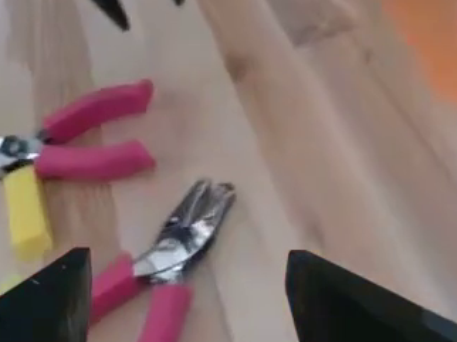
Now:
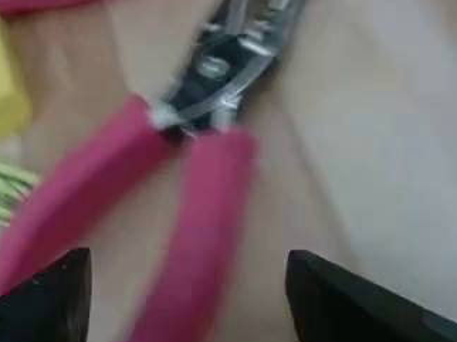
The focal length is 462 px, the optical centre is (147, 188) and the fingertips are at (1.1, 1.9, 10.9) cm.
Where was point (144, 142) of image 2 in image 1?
[127, 282]
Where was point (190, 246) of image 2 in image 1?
out of view
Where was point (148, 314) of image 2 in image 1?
out of view
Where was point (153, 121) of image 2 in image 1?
[134, 270]
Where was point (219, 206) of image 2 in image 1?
[167, 327]
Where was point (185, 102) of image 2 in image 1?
[153, 261]
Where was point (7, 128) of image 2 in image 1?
[35, 253]
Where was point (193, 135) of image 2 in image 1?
[156, 282]
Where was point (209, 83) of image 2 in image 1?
[168, 251]
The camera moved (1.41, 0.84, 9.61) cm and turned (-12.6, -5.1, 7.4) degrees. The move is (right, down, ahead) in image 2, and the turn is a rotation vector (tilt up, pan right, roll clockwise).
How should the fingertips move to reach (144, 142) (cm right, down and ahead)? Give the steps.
Same point in image 1: (127, 282)
Lens distortion: small
With the camera's turn undone = (127, 282) rotated by (12.6, 5.1, -7.4) degrees = (174, 178)
Disparity in y = 178 - 142 = 36 px
Pixels from centre = 178 - 188 = -10 px
Depth = (focal length · move down - pixels from centre · move ahead) / disparity = (462 · 0.84 - (-10) · 9.61) / 36 = (388.08 - (-96.1)) / 36 = 484.18 / 36 = 13.4 cm
Right of the camera = (x - centre x) · depth / focal length = (144 - 147) · 13.4 / 462 = -0.1 cm
Down from the camera = (y - centre y) · depth / focal length = (142 - 188) · 13.4 / 462 = -1.3 cm
From the fingertips = (right, down, depth) - fingertips = (-0.1, -1.3, 13.4) - (1.1, 1.9, 10.9) = (-1.2, -3.2, 2.5) cm
Between the fingers? no
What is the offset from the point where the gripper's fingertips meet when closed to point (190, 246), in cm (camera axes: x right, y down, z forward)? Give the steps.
Same point in image 1: out of view, so can't triangulate
Estimated depth ≈ 11.1 cm
Right of the camera = (x - centre x) · depth / focal length = (190 - 147) · 11.1 / 462 = 1.0 cm
Down from the camera = (y - centre y) · depth / focal length = (246 - 188) · 11.1 / 462 = 1.4 cm
From the fingertips = (right, down, depth) - fingertips = (1.0, 1.4, 11.1) - (1.1, 1.9, 10.9) = (-0.1, -0.5, 0.2) cm
Between the fingers? yes
